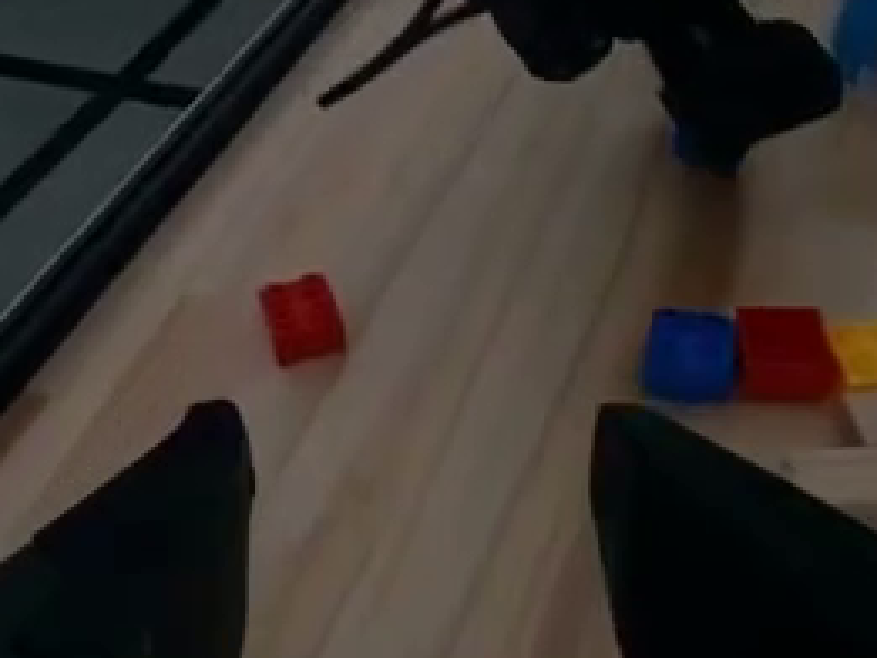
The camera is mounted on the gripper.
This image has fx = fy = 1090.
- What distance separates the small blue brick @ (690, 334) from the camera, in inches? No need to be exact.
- 17 in
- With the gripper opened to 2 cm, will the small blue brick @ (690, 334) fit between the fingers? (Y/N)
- N
